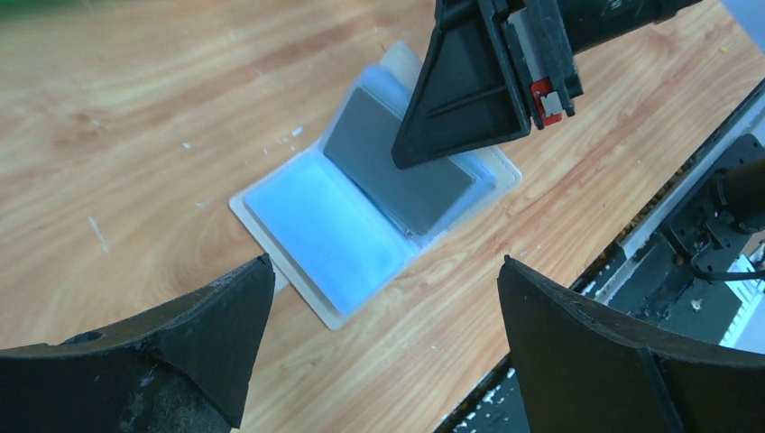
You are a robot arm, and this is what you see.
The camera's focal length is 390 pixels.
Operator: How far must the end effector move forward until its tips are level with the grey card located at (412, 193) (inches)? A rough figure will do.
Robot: Approx. 3 inches.
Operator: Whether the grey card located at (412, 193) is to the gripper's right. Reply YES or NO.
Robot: YES
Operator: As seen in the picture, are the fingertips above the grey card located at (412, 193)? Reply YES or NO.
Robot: NO.
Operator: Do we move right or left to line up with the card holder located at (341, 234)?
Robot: Pretty sure it's left.
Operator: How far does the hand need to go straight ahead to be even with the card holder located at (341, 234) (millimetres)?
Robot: About 68 millimetres along the axis.
